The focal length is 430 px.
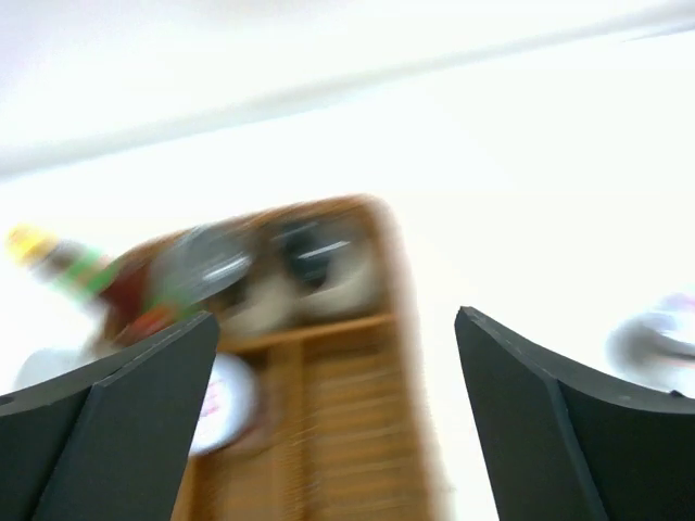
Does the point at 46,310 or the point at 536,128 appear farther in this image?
the point at 46,310

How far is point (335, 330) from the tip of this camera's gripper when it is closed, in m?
0.194

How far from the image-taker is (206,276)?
11.72 inches

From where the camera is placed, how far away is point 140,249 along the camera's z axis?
433 mm

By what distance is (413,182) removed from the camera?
0.463m

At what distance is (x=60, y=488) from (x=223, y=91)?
0.551 metres

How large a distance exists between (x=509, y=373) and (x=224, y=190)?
0.482 metres

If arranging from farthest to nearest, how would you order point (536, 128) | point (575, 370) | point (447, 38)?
point (447, 38), point (536, 128), point (575, 370)

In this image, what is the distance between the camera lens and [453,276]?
1.322 ft

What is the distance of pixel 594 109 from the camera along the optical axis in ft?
1.482

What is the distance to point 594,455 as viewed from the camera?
6.5 cm

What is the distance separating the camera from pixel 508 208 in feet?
1.381

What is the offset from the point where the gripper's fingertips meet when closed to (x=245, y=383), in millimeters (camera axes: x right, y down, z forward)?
(-70, 67, 160)

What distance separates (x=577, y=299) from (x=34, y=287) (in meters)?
0.616

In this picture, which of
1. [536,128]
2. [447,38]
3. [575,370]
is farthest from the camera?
[447,38]

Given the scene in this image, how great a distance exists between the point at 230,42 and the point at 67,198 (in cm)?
32.7

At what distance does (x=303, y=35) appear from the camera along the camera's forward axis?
0.479 m

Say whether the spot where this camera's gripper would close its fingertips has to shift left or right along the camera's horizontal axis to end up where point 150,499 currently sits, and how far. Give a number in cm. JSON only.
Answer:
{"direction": "left", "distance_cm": 4.2}

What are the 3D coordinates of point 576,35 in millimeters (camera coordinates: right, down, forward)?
(264, -267, 491)

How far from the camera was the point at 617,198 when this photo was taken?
1.312ft

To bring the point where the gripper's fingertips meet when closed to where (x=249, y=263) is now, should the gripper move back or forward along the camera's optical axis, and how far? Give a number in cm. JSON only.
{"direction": "forward", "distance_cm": 17.6}

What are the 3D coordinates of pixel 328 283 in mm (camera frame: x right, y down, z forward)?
(-16, 15, 323)

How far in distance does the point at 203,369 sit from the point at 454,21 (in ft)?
1.578

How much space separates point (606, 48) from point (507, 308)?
346mm

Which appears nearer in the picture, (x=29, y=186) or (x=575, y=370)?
(x=575, y=370)

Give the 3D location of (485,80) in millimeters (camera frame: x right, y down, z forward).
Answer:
(163, -219, 507)

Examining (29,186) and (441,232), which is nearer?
(441,232)
